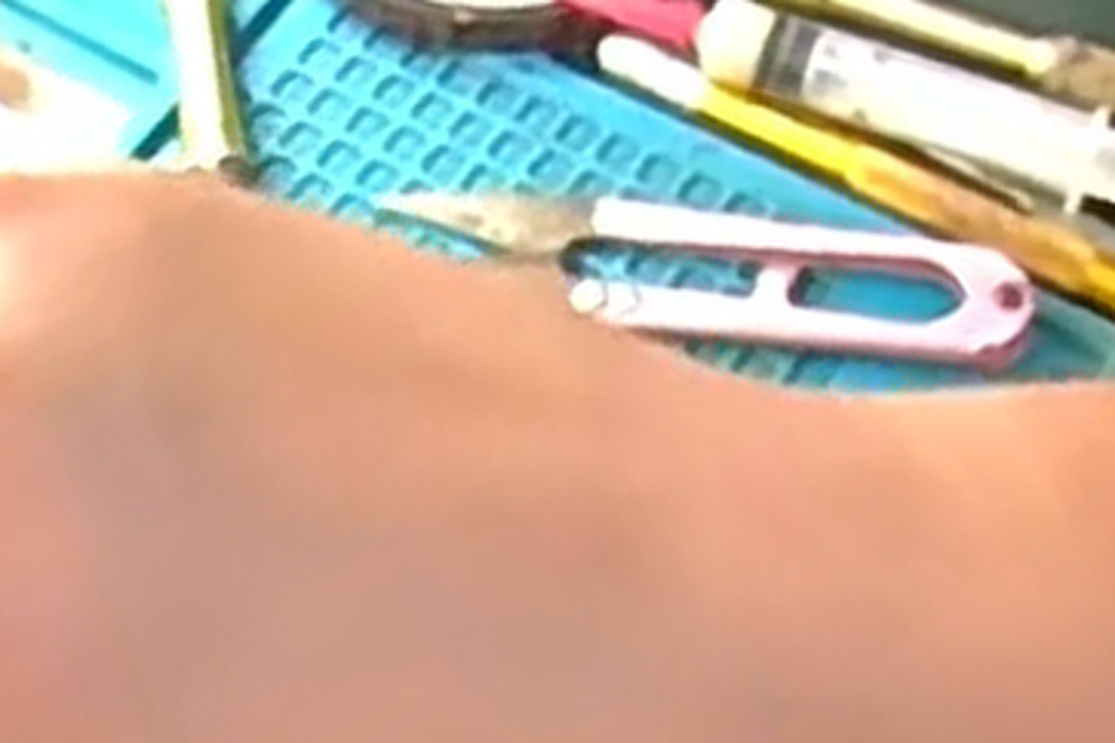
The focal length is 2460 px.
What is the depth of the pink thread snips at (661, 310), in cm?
38.2
